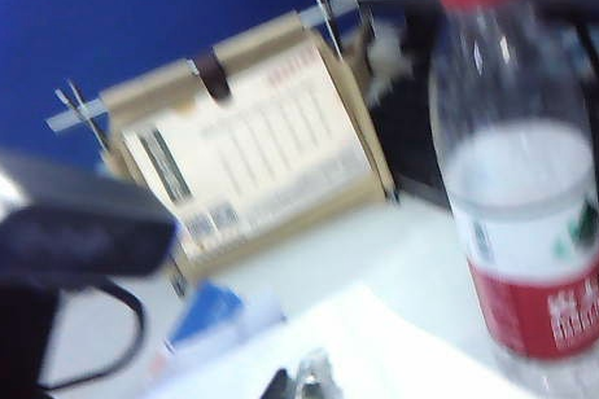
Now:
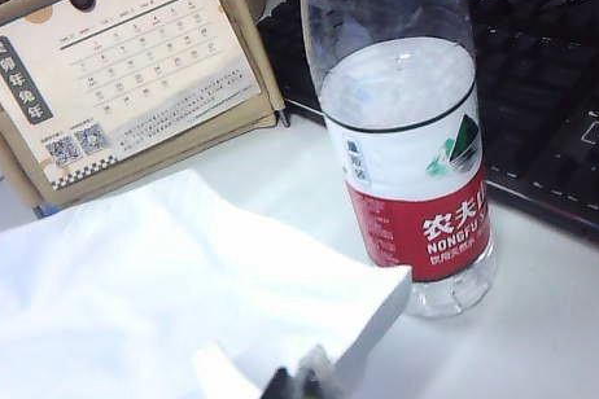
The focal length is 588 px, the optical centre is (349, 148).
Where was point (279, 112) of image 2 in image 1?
[389, 190]
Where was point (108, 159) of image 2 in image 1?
[239, 239]
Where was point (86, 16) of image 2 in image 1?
[222, 107]
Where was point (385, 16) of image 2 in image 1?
[508, 110]
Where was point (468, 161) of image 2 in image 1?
[590, 245]
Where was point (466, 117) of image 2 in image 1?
[586, 202]
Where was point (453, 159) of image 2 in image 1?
[575, 243]
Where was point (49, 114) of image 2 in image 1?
[190, 196]
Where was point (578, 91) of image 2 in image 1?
out of view
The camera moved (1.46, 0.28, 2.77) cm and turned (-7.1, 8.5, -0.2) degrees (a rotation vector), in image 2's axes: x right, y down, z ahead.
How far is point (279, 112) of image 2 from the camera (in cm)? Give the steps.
Same point in image 1: (389, 190)
Lens distortion: small
Without the rotation = (389, 190) rotated by (7.1, -8.5, 0.2) degrees = (301, 117)
Disparity in x = 301 - 279 = 22 px
Pixels from centre = 301 - 349 = -48 px
Depth = (focal length * move right - pixels from centre * move ahead) / disparity = (588 * 1.46 - (-48) * 2.77) / 22 = (858.48 - (-132.96)) / 22 = 991.44 / 22 = 45.1 cm
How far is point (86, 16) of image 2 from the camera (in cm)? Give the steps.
Same point in image 1: (222, 107)
Lens distortion: small
Without the rotation = (222, 107) rotated by (7.1, -8.5, 0.2) degrees = (124, 28)
Disparity in x = 124 - 86 = 38 px
Pixels from centre = 124 - 349 = -225 px
Depth = (focal length * move right - pixels from centre * move ahead) / disparity = (588 * 1.46 - (-225) * 2.77) / 38 = (858.48 - (-623.25)) / 38 = 1481.73 / 38 = 39.0 cm
